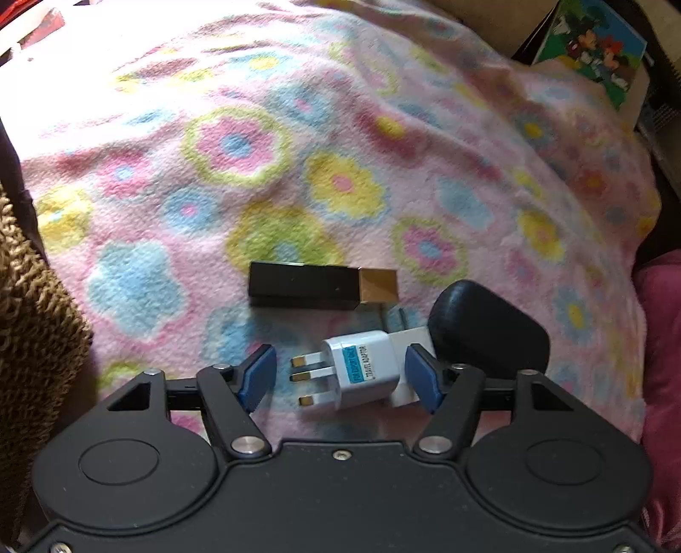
(1) What's the range from the camera to the spot at pixel (548, 288)?
A. 2.8 in B. 4.9 in C. 8.7 in
Solution: C. 8.7 in
(2) What depth would a depth sensor at the camera report for the spot at pixel (106, 250)?
A. 0.8 in B. 1.6 in C. 2.9 in D. 5.6 in
Solution: D. 5.6 in
(3) what is distance of the spot at pixel (246, 129) to the camera
A. 13.5 in B. 7.6 in
Solution: B. 7.6 in
(4) camera-to-spot at pixel (459, 262) minus camera-to-spot at pixel (84, 213)?
A. 9.1 in B. 17.5 in C. 2.5 in D. 4.7 in
Solution: C. 2.5 in
